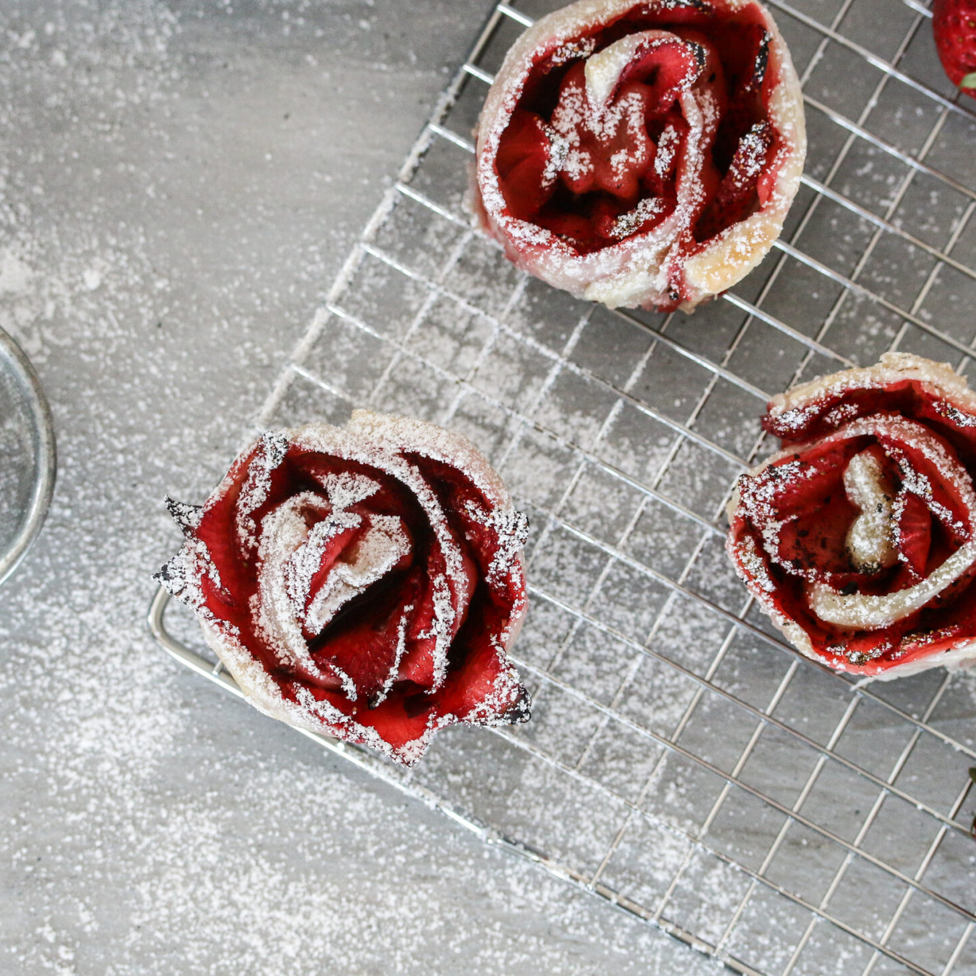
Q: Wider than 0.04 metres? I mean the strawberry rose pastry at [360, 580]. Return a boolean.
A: true
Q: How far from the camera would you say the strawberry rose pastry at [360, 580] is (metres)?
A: 0.313 metres
